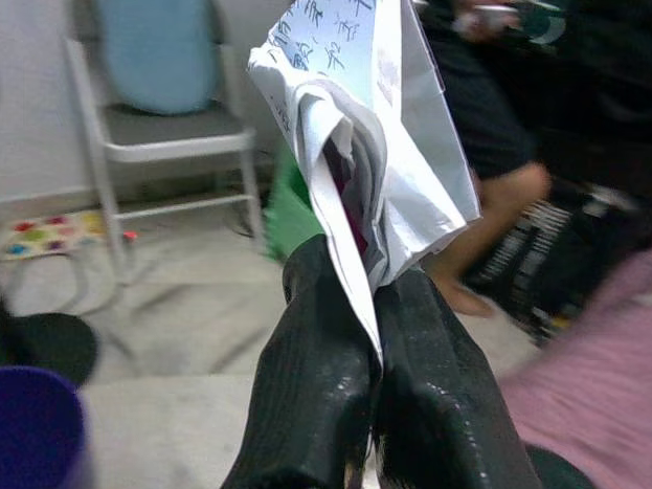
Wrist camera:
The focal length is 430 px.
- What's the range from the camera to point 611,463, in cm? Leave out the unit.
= 41.1
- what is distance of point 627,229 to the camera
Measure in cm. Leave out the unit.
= 91.6
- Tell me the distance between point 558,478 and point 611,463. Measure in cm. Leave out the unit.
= 6.1
